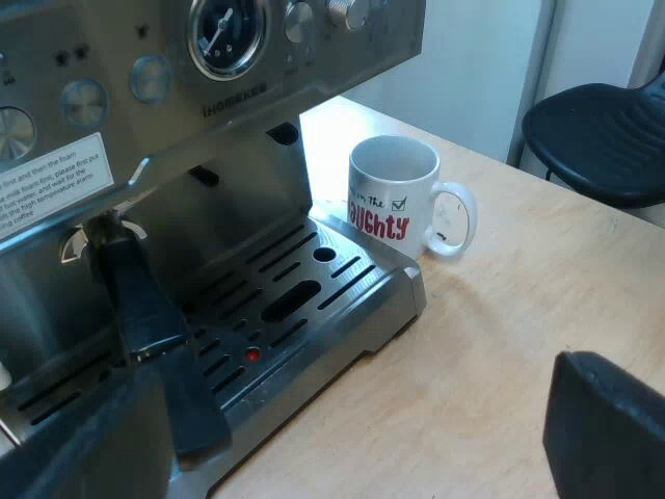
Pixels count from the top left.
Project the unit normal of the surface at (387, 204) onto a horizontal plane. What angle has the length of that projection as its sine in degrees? 88°
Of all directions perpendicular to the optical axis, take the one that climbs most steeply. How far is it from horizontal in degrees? 51°
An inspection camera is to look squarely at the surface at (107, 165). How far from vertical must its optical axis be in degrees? 90°
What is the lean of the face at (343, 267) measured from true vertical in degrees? 89°
